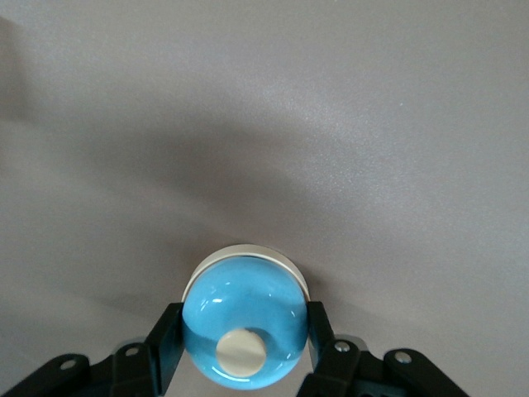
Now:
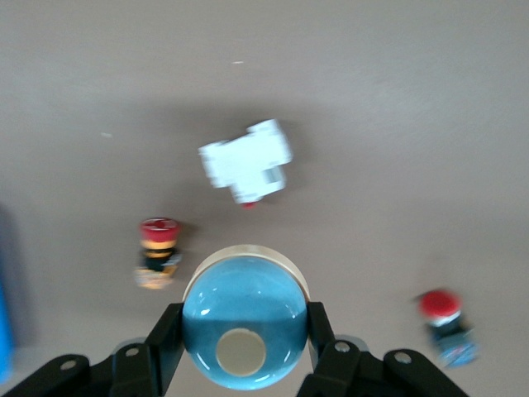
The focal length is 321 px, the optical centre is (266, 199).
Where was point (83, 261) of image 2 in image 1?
out of view
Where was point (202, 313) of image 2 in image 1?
moved
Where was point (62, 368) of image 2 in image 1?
on the gripper
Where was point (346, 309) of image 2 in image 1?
out of view
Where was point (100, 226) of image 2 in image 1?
out of view
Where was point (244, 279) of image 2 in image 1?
moved
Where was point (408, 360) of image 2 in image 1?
on the gripper
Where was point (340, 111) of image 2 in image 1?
[108, 29]
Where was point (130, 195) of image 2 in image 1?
out of view
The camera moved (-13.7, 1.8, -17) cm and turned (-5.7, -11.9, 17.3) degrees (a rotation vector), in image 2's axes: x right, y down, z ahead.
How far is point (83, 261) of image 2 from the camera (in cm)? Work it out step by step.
In image 1: out of view, so can't triangulate
Estimated depth ≈ 40.0 cm
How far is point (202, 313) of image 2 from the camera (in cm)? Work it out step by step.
In image 1: it moved, so can't triangulate
Estimated depth ≈ 12.9 cm
